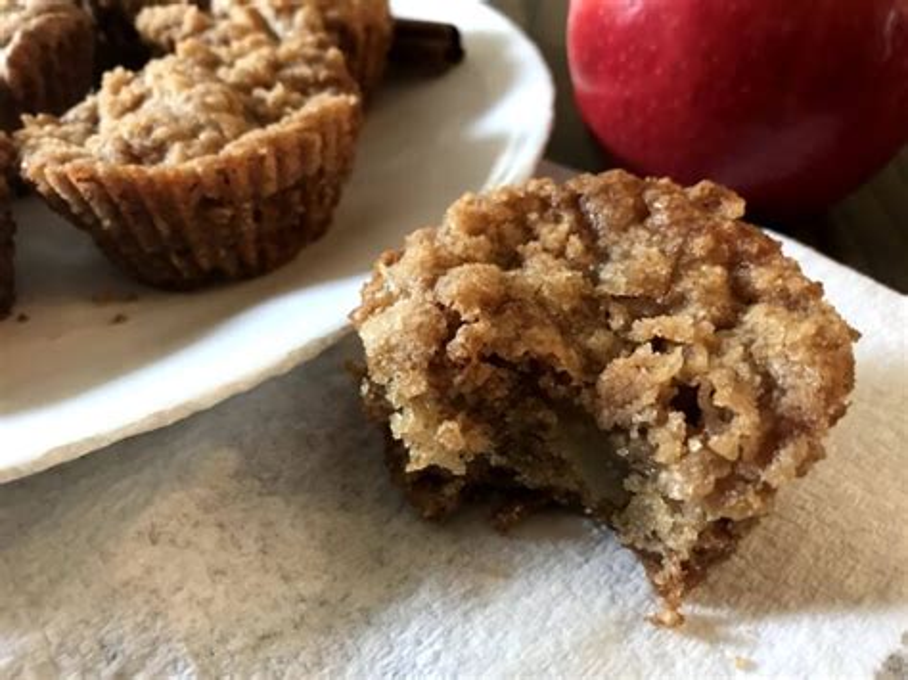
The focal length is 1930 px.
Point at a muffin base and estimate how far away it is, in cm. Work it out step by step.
Pixel: (211, 200)
Edges: (73, 223), (349, 169)
Size in pixels = √((349 − 73)² + (223 − 169)²) = 281 px
Physical size ≈ 5.6 cm
Distance from the camera = focal length × physical size ÷ size in pixels = 1930 × 5.6 ÷ 281 = 38.5 cm
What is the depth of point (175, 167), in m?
0.376
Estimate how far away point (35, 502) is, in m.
0.354
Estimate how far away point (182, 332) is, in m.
0.379
